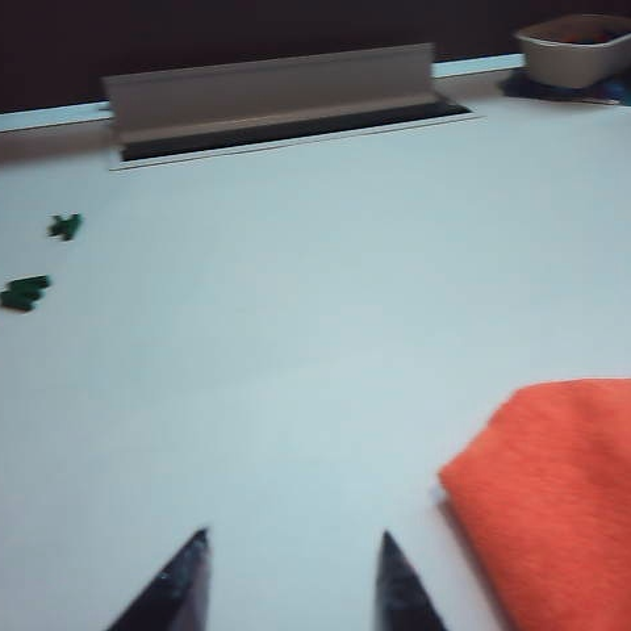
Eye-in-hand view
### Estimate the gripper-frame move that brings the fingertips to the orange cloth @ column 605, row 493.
Right by 4.1 in / down by 3.5 in / forward by 4.0 in.

